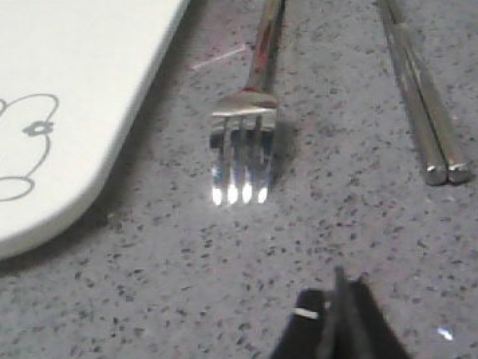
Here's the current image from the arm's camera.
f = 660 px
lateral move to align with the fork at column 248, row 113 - left: 31 mm
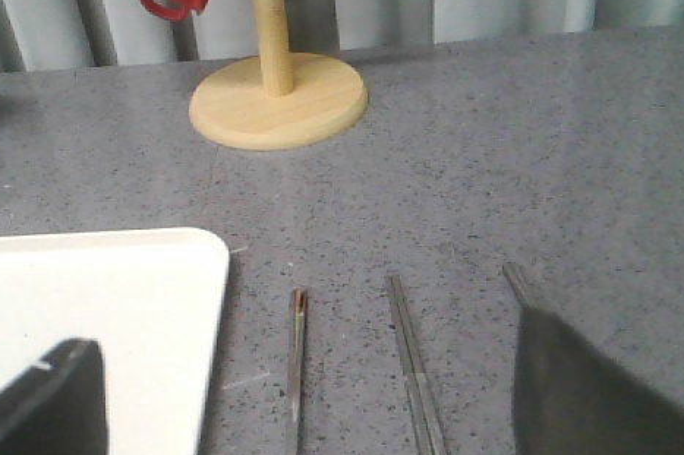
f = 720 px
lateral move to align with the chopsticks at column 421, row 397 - right: 54 mm
